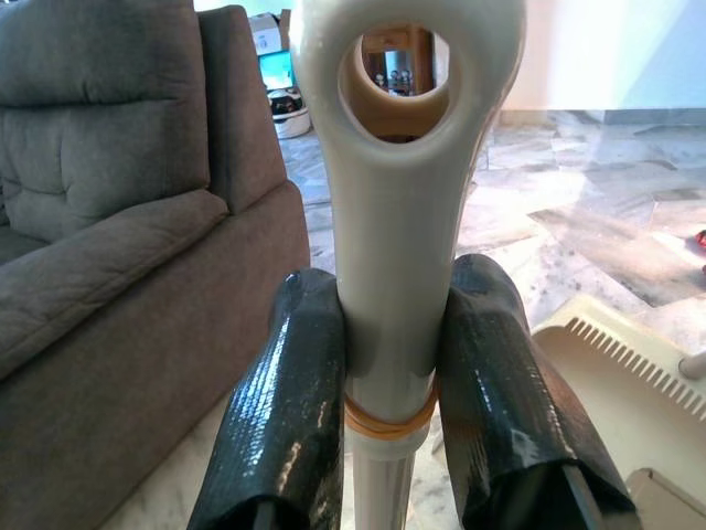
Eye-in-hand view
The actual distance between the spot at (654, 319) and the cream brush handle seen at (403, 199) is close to 50.5 inches.
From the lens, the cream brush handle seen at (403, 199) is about 2.5 inches away.
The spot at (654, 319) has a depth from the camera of 43.5 inches.
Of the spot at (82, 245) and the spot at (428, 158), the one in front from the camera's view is the spot at (428, 158).
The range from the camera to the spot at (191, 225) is 32.8 inches.
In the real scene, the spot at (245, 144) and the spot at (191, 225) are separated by 8.2 inches, point to point.
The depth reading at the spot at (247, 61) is 35.2 inches.
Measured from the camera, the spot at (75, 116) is 35.1 inches away.
